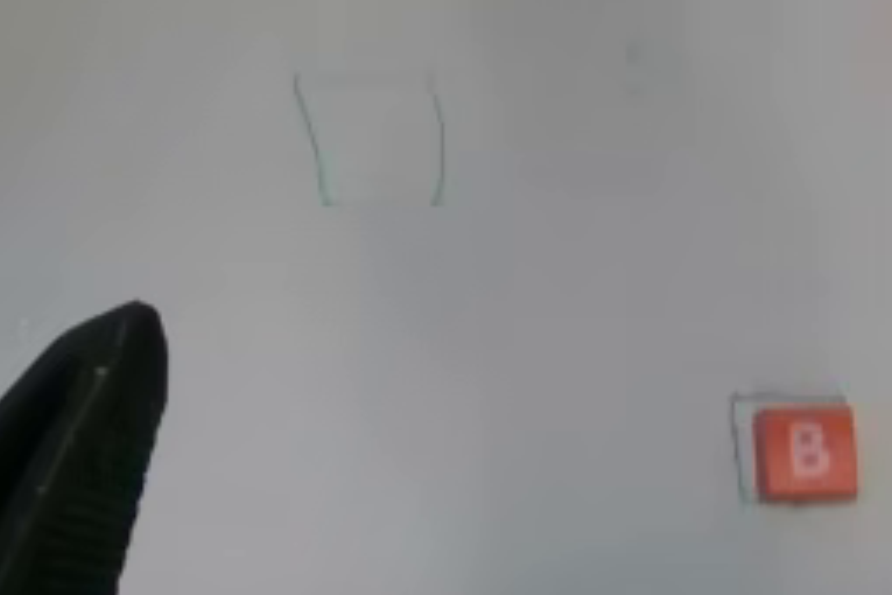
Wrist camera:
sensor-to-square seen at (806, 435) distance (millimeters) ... 370
